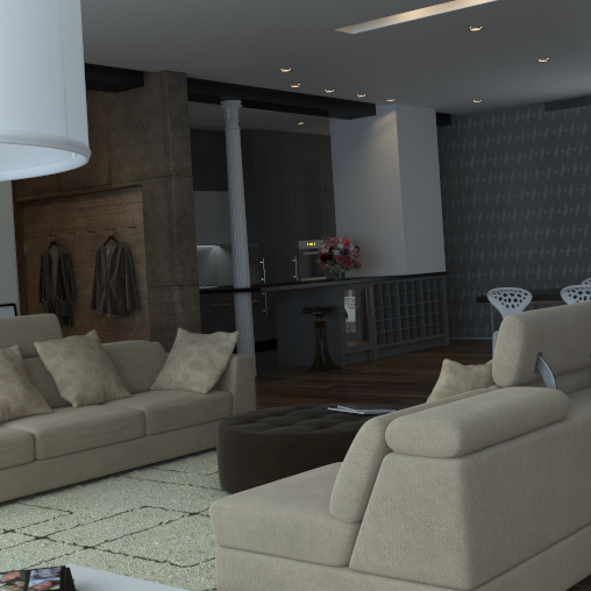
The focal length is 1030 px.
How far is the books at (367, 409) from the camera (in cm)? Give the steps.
Edges: (330, 408), (394, 410)
Physical size ≈ 34.1 cm
Size in pixels = √((394 − 330)² + (410 − 408)²) = 64 px
Distance from the camera = focal length × physical size ÷ size in pixels = 1030 × 34.1 ÷ 64 = 548.8 cm
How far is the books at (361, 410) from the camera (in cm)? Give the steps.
Edges: (327, 408), (392, 412)
Physical size ≈ 34.8 cm
Size in pixels = √((392 − 327)² + (412 − 408)²) = 65 px
Distance from the camera = focal length × physical size ÷ size in pixels = 1030 × 34.8 ÷ 65 = 551.4 cm
